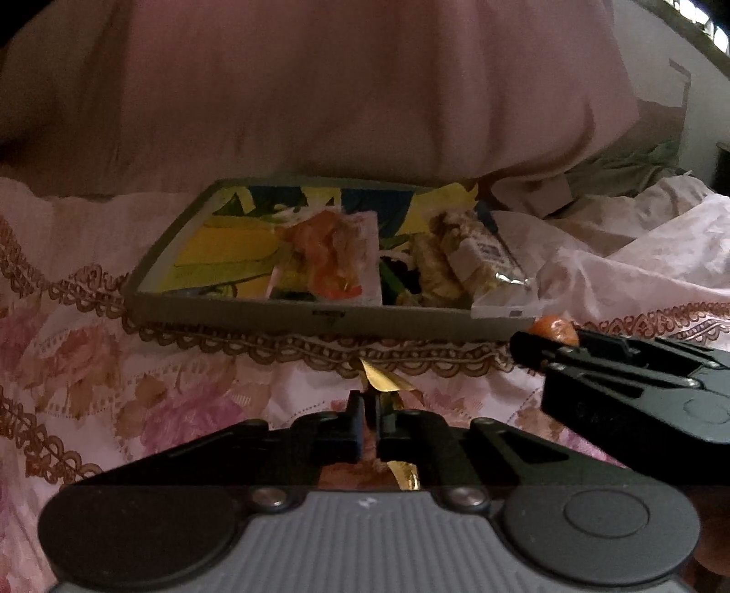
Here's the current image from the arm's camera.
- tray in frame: Yes
